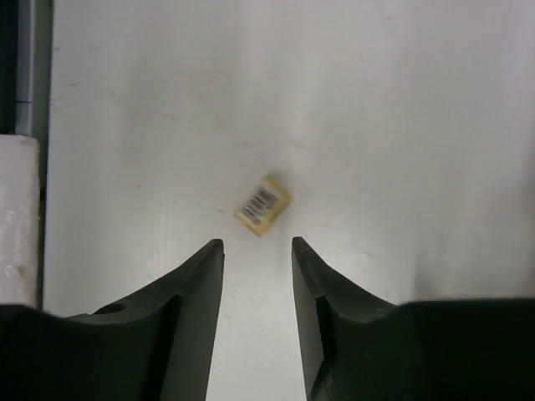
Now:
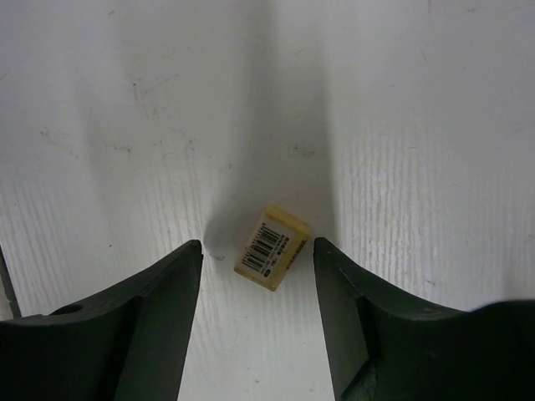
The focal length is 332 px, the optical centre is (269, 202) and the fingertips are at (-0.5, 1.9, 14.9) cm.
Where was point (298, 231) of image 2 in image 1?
[284, 197]
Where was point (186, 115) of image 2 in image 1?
[222, 103]
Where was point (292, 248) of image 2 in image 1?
[278, 206]
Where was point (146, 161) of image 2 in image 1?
[184, 129]
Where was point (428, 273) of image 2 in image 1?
[367, 247]
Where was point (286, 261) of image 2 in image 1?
[272, 216]
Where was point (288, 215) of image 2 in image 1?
[279, 186]
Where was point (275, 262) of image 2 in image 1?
[264, 215]
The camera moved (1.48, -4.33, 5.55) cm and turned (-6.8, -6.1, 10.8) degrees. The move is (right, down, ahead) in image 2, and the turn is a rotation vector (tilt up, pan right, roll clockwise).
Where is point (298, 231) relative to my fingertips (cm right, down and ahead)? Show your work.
In image 1: (284, 197)
Lens distortion: small
Corrected for the turn = (284, 197) rotated by (6.8, 6.1, -10.8) degrees = (315, 151)
Shift in y = 151 - 231 = -80 px
Pixels from centre = 151 - 202 = -51 px
Depth = (focal length · move down - pixels from centre · move ahead) / shift = (332 · (-4.33) - (-51) · 5.55) / (-80) = (-1437.56 - (-283.05)) / (-80) = -1154.51 / (-80) = 14.4 cm
Right of the camera = (x - centre x) · depth / focal length = (298 - 269) · 14.4 / 332 = 1.3 cm
Down from the camera = (y - centre y) · depth / focal length = (231 - 202) · 14.4 / 332 = 1.3 cm
Offset = (right, down, depth) - fingertips = (1.3, 1.3, 14.4) - (-0.5, 1.9, 14.9) = (1.8, -0.6, -0.5) cm
Is that point where the fingertips would close? yes
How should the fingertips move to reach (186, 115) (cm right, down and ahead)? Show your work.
In image 1: (222, 103)
Lens distortion: small
Corrected for the turn = (222, 103) rotated by (6.8, 6.1, -10.8) degrees = (234, 68)
Shift in x = 234 - 186 = 48 px
Pixels from centre = 234 - 269 = -35 px
Depth = (focal length · move right - pixels from centre · move ahead) / shift = (332 · 1.48 - (-35) · 5.55) / 48 = (491.36 - (-194.25)) / 48 = 685.61 / 48 = 14.3 cm
Right of the camera = (x - centre x) · depth / focal length = (186 - 269) · 14.3 / 332 = -3.6 cm
Down from the camera = (y - centre y) · depth / focal length = (115 - 202) · 14.3 / 332 = -3.7 cm
Offset = (right, down, depth) - fingertips = (-3.6, -3.7, 14.3) - (-0.5, 1.9, 14.9) = (-3.1, -5.6, -0.6) cm
Is that point where the fingertips would close? no
